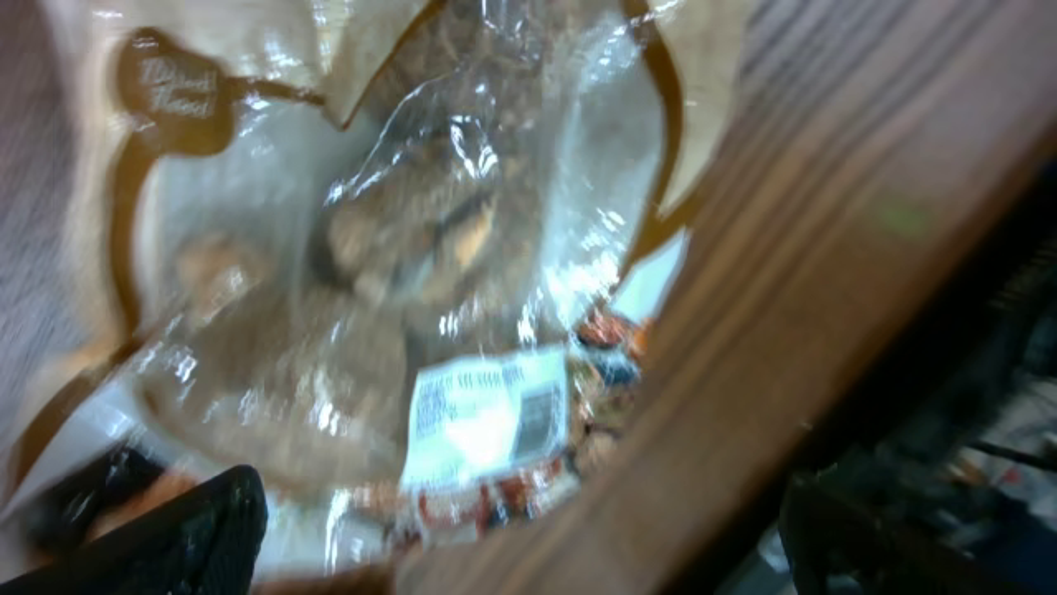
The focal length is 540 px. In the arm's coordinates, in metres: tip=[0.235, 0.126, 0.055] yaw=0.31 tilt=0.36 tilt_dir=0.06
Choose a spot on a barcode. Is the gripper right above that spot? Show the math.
Barcode: at (537, 402)
Where the gripper would land: (444, 314)
Gap right in the picture ≈ 0.020 m
Gap up in the picture ≈ -0.021 m
Picture right, in the arm's axes = (cos(yaw), sin(yaw)) = (cos(0.31), sin(0.31)) = (0.952, 0.305)
Picture up, in the arm's axes = (-sin(yaw), cos(yaw)) = (-0.305, 0.952)
Move = gap right × picture right + gap up × picture up = 0.020 × (0.952, 0.305) + (-0.021) × (-0.305, 0.952) = (0.025, -0.014) m
New position = tip + move = (0.235, 0.126) + (0.025, -0.014) = (0.260, 0.112) m
Length of the move = √(0.025² + (-0.014)²) = 0.029 m
Lined up (within 0.02 m)? 0.029 ≥ 0.02, so no
